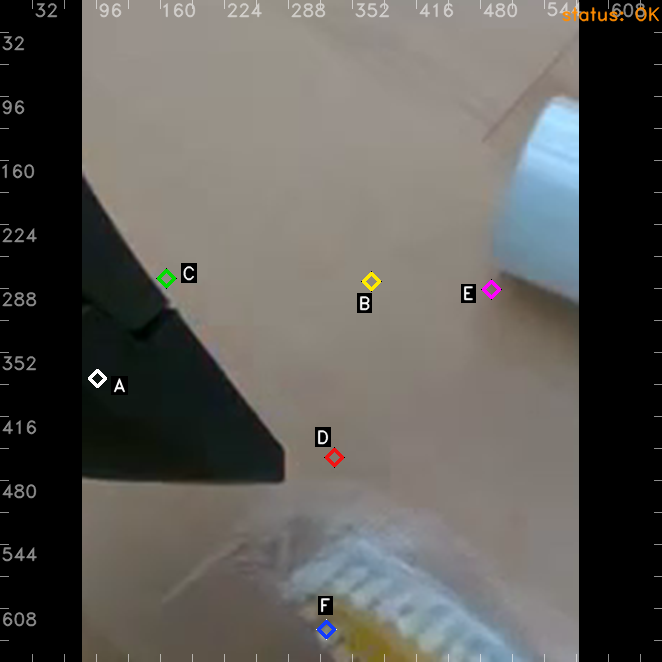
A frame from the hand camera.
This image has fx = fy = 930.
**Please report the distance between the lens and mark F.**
10.4 cm

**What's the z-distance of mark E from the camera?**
12.5 cm

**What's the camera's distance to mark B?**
12.8 cm

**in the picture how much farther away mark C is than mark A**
6.5 cm

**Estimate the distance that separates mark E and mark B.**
1.6 cm

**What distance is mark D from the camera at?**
11.7 cm

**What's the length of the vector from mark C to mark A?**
6.6 cm

